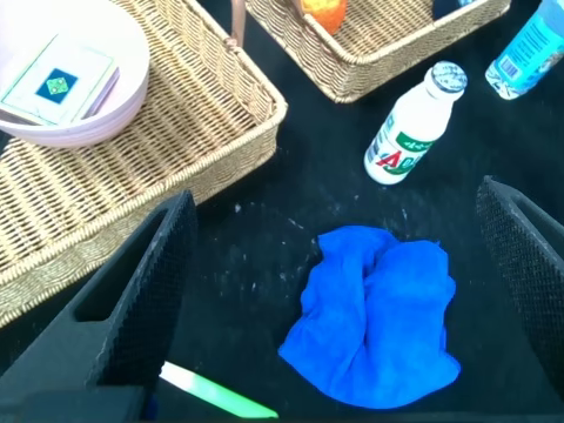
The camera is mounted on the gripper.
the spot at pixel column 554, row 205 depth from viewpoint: 44 centimeters
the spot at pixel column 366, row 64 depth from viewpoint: 40 centimeters
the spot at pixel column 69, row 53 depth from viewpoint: 36 centimeters
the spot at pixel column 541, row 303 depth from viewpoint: 9 centimeters
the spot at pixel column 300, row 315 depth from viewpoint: 34 centimeters
